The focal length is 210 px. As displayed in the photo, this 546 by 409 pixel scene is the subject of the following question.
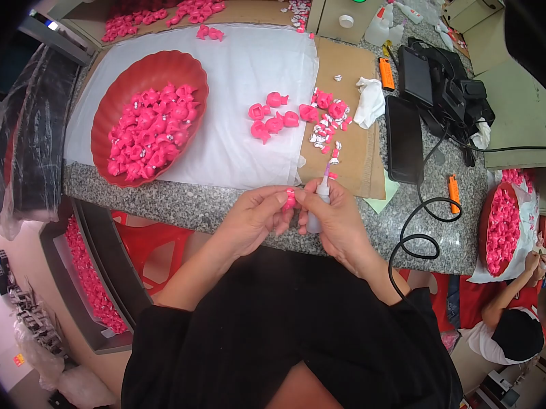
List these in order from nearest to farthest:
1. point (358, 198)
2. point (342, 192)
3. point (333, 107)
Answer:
1. point (342, 192)
2. point (333, 107)
3. point (358, 198)

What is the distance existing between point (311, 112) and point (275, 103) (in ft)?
0.185

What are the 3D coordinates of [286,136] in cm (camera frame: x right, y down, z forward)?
(2.0, -10.2, 30.5)

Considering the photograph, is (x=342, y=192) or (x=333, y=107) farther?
(x=333, y=107)

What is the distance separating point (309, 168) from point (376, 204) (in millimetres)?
130

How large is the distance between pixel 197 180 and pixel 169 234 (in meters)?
0.659

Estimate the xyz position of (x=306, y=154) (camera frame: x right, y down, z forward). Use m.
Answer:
(0.051, -0.077, 0.310)

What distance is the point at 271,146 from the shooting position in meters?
0.307

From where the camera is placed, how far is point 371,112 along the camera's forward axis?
298 millimetres

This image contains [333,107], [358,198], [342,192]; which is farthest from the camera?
[358,198]

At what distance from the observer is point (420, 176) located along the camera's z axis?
0.308 metres

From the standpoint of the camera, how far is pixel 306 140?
307 mm

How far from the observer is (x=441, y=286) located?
0.647 m

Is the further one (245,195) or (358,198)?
(358,198)

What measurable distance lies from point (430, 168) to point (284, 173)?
0.291m

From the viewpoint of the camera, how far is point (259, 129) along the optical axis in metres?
0.302

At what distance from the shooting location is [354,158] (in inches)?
12.35

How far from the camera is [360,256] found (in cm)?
24.1

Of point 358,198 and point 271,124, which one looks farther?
point 358,198

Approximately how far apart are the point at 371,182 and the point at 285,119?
17.1 cm

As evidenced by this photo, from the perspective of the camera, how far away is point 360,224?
0.815ft

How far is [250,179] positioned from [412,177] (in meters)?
0.283

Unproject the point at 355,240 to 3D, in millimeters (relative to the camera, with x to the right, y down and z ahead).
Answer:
(100, 42, 237)
